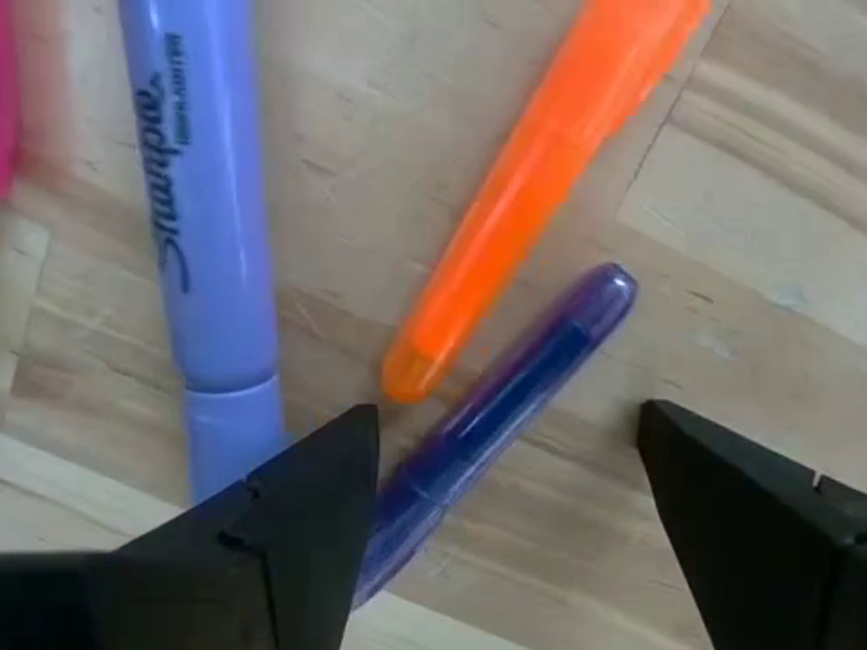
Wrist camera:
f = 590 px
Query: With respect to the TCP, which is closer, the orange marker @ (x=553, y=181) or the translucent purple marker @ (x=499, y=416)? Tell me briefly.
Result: Looks like the translucent purple marker.
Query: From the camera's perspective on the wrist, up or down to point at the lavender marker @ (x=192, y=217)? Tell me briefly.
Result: Needs to go up.
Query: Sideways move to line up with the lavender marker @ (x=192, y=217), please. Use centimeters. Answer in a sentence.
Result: My estimate is 5 cm left.
